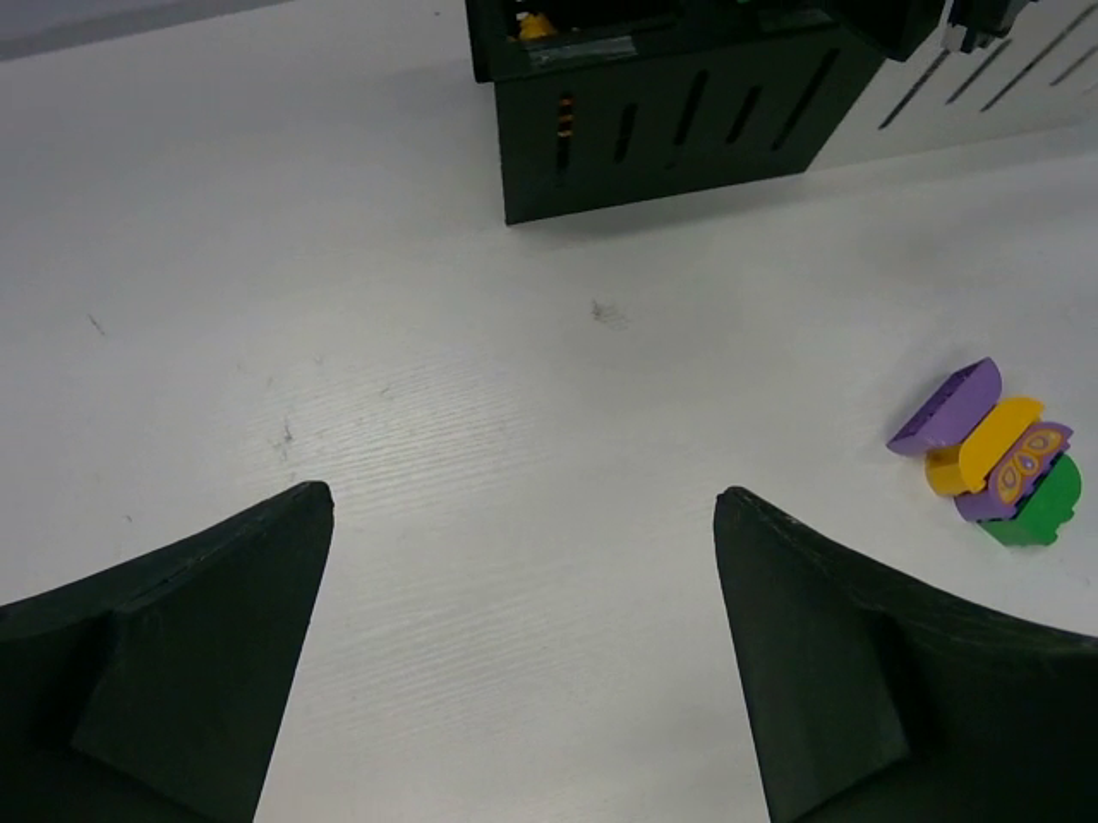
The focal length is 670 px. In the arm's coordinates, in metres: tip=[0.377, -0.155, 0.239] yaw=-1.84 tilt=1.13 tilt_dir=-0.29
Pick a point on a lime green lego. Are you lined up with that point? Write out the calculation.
Lime green lego: pixel (1050, 506)
Going straight down, the gripper lands at: (515, 553)
Error right in the image ≈ 0.275 m
Error up in the image ≈ 0.022 m
Image right, in the arm's axes = (cos(yaw), sin(yaw)) = (cos(-1.84), sin(-1.84)) = (-0.266, -0.964)
Image up, in the arm's axes = (-sin(yaw), cos(yaw)) = (0.964, -0.266)
Move = error right × image right + error up × image up = 0.275 × (-0.266, -0.964) + 0.022 × (0.964, -0.266) = (-0.052, -0.271) m
Target = tip + move = (0.377, -0.155) + (-0.052, -0.271) = (0.325, -0.426) m
Length of the move = √((-0.052)² + (-0.271)²) = 0.276 m
Lined up (within 0.02 m)? 0.276 ≥ 0.02, so no
